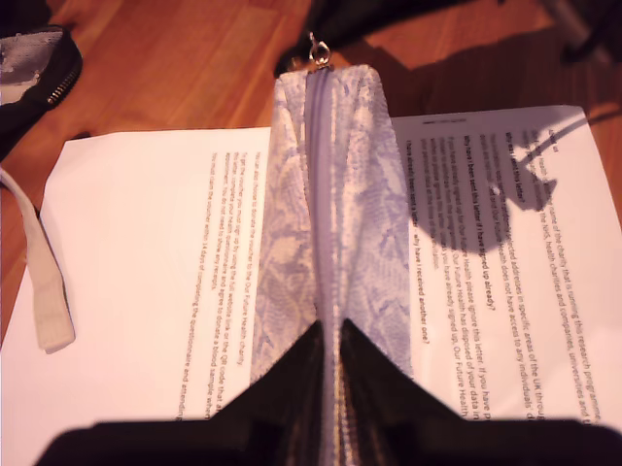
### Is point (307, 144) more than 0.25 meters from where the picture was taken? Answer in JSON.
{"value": false}

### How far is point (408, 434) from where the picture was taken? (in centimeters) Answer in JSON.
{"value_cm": 6.0}

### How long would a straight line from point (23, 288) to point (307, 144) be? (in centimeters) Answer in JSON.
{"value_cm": 18.4}

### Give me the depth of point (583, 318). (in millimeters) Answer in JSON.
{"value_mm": 196}

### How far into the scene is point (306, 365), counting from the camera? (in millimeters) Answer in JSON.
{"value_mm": 101}

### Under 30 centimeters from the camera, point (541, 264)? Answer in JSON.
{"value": true}

